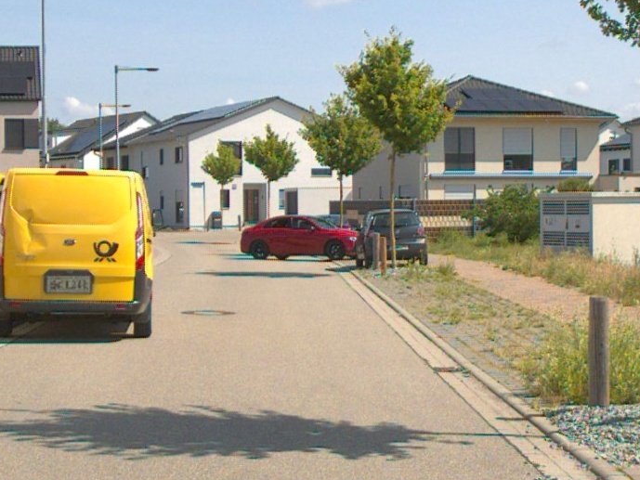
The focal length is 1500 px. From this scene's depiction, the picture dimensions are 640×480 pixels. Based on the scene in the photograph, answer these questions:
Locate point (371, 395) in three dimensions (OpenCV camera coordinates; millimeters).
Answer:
(448, 1305, 13164)

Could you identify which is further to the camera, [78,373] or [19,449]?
[78,373]

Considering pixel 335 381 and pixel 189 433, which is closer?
pixel 189 433

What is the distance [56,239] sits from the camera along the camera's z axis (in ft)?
58.3

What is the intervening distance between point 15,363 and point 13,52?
61951mm

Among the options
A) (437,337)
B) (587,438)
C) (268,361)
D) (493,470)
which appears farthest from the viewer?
(437,337)

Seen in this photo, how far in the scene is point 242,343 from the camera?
18340 millimetres

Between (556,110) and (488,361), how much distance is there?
61980 millimetres

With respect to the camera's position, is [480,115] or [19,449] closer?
[19,449]

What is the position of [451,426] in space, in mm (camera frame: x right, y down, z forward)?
(989, 1340, 11295)

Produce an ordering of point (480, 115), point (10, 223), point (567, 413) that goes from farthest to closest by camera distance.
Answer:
point (480, 115) > point (10, 223) > point (567, 413)

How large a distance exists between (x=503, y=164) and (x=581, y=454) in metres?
67.1

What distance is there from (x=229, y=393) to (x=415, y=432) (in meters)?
2.76

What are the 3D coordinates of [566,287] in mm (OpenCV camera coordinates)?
(4542, 837, 27763)

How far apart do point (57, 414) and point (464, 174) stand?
64803 mm

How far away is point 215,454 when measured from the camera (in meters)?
9.90

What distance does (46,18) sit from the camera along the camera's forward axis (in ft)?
110

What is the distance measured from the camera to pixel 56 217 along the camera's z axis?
1776cm

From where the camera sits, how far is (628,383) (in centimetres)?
1228

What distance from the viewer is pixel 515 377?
570 inches

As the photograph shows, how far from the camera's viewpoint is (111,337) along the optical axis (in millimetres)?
18605

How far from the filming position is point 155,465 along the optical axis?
9.33m

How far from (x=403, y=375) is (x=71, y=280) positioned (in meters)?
4.82
